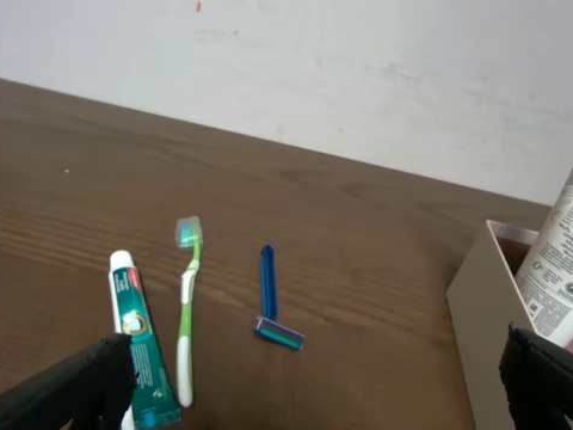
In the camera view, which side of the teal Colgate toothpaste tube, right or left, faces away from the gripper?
left

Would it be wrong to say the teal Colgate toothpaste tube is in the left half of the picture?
no

